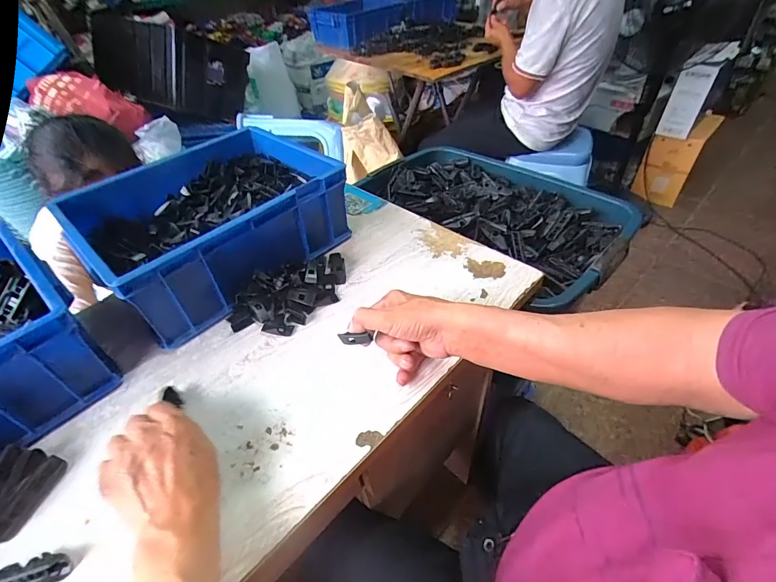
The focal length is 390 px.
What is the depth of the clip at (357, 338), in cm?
44.0
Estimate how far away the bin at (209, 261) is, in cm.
60.8
